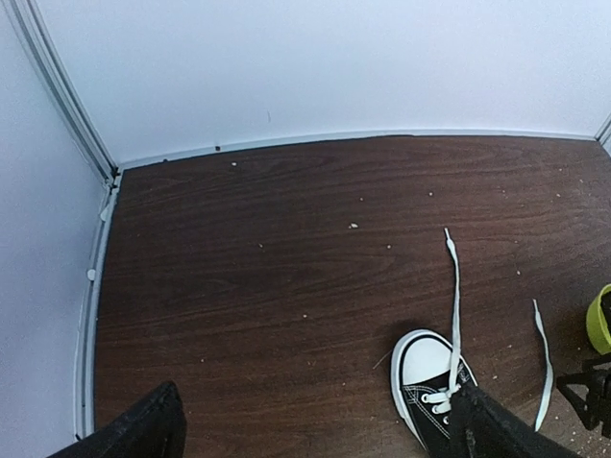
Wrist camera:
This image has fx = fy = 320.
I need to know: is the surface at 474,199 nearer the camera than the surface at 158,289 is?
A. No
B. Yes
A.
Please report the distance between the lens and the surface at 403,36.
A. 402 mm
B. 823 mm
A.
Depth estimate for the surface at 468,414, please.
A. 77 mm
B. 23 mm
C. 13 mm
D. 43 mm
A.
i need the depth for the surface at 114,41
A. 345 mm
B. 165 mm
A.
Checking: how far is the surface at 303,78 from my camera right now?
A. 844 mm
B. 452 mm
B.
